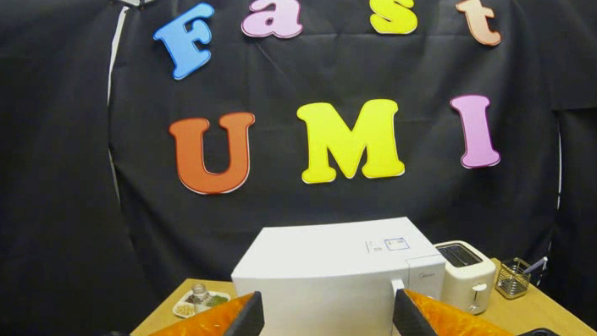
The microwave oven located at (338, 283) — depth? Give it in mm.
roughly 415 mm
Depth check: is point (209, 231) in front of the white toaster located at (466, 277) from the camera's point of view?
nope
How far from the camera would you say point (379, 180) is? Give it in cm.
roughly 85.4 cm
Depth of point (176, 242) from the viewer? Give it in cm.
roughly 86.4 cm
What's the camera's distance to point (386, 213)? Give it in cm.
roughly 84.5 cm
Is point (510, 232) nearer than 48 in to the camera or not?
yep
